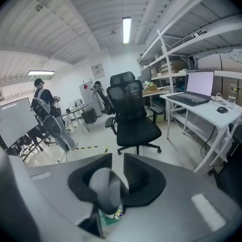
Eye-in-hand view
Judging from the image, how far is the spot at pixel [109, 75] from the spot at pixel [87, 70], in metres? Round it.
1.08 metres.
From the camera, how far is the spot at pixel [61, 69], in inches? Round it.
98 inches.
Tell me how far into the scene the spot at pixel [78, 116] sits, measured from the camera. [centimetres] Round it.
334 centimetres.
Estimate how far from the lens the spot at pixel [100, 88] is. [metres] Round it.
1.63 metres.
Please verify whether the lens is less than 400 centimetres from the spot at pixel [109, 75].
Yep.
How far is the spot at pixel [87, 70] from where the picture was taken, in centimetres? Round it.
257 centimetres.
